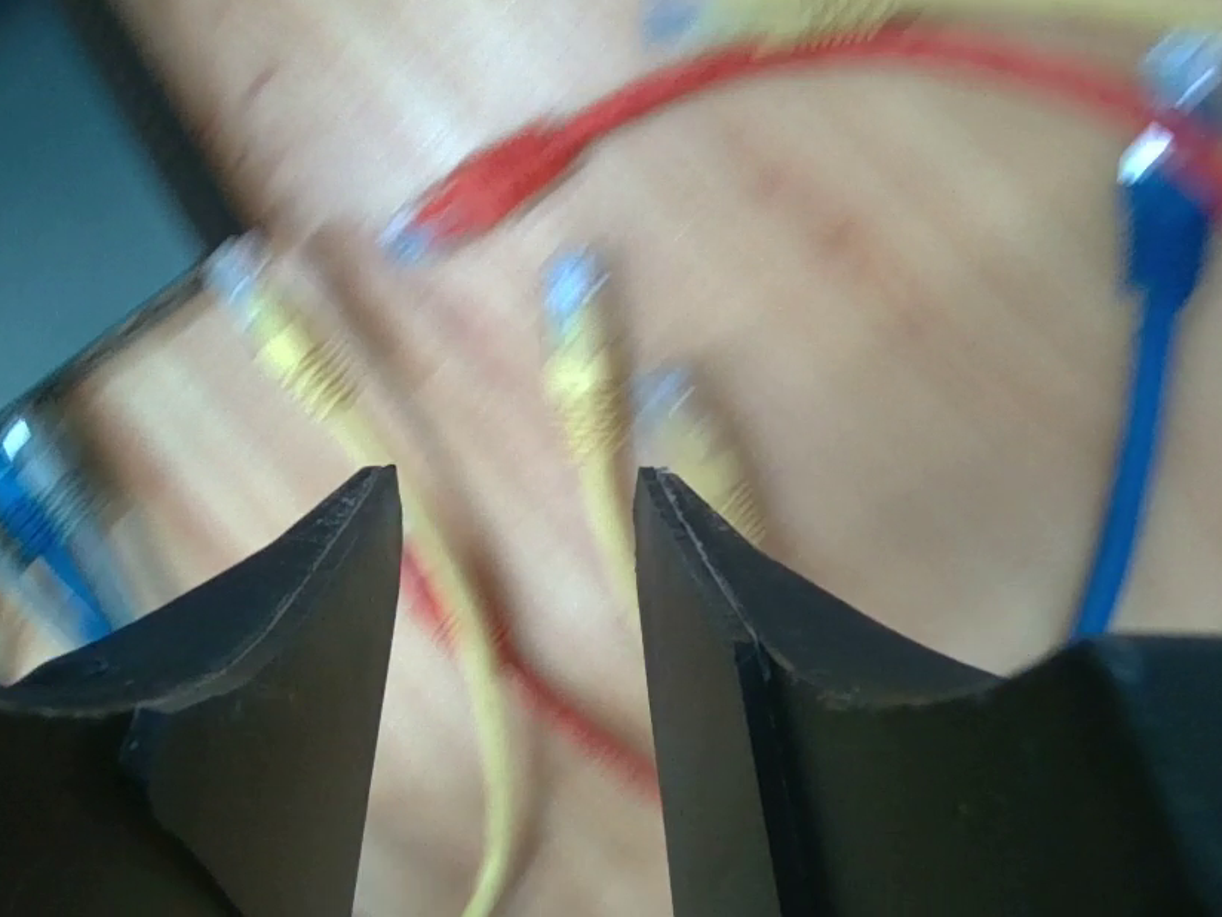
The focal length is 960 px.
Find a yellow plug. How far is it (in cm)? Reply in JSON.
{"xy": [585, 388], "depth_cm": 21.6}
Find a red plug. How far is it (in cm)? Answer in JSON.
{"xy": [512, 169], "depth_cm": 20.5}
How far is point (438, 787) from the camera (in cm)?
26.1
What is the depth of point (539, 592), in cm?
23.4
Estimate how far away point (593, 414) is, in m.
0.22
